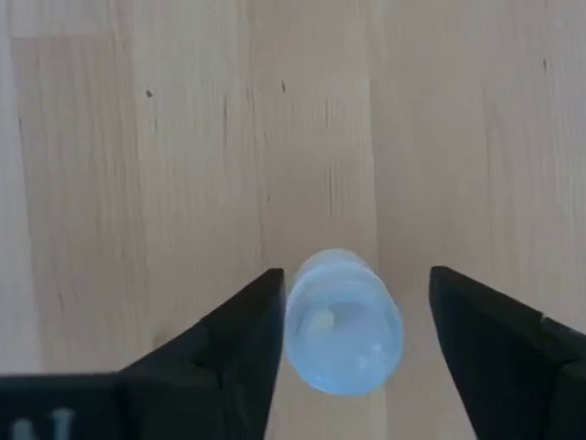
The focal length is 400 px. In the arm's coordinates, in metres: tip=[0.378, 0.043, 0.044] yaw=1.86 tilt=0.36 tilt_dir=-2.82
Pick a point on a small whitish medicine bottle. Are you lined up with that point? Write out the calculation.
Small whitish medicine bottle: at (343, 324)
Spot straight below the gripper: (350, 268)
Gap right in the picture ≈ -0.004 m
Gap up in the picture ≈ -0.012 m
Picture right, in the arm's axes = (cos(yaw), sin(yaw)) = (cos(1.86), sin(1.86)) = (-0.285, 0.958)
Picture up, in the arm's axes = (-sin(yaw), cos(yaw)) = (-0.958, -0.285)
Move = gap right * picture right + gap up * picture up = -0.004 * (-0.285, 0.958) + (-0.012) * (-0.958, -0.285) = (0.013, 0.000) m
New position = tip + move = (0.378, 0.043) + (0.013, 0.000) = (0.391, 0.043) m
Length of the move = sqrt(0.013^2 + 0.000^2) = 0.013 m
Lined up (within 0.02 m)? 0.013 < 0.02, so yes
